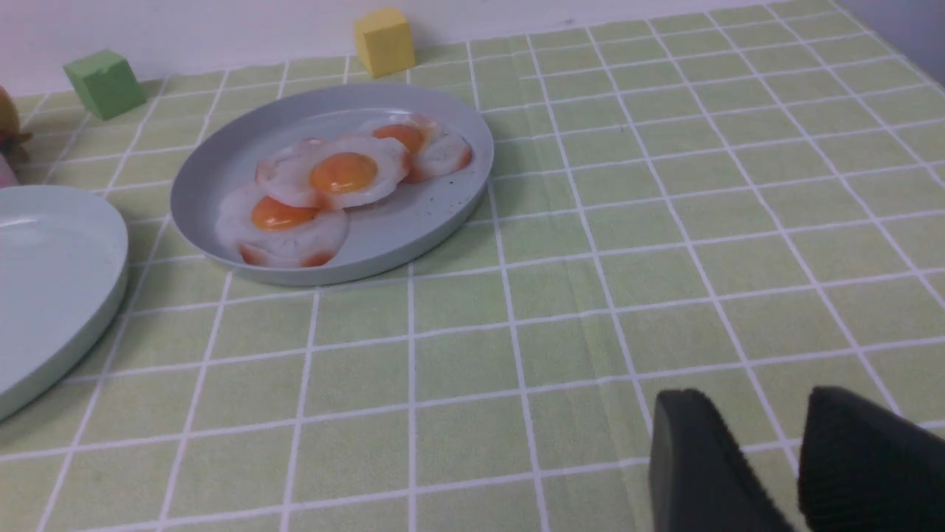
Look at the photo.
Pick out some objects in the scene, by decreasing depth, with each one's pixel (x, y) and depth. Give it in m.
1. yellow block: [385, 45], 0.504 m
2. green block: [104, 81], 0.492 m
3. fried egg: [435, 151], 0.417 m
4. white plate: [63, 250], 0.385 m
5. fried egg: [348, 171], 0.385 m
6. gray plate: [413, 220], 0.380 m
7. fried egg: [264, 230], 0.376 m

